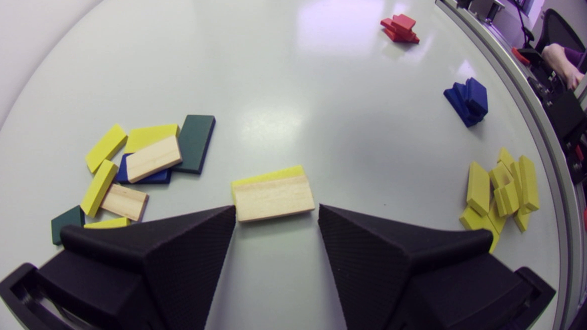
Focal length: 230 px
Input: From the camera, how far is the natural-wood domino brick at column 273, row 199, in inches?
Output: 4.7 in
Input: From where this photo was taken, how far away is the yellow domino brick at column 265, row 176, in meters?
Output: 0.123 m
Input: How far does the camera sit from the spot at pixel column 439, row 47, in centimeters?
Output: 22.1 cm
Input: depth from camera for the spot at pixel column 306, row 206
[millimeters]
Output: 118 mm
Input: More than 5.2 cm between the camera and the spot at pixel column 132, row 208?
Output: yes
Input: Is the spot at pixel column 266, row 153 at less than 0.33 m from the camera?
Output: yes
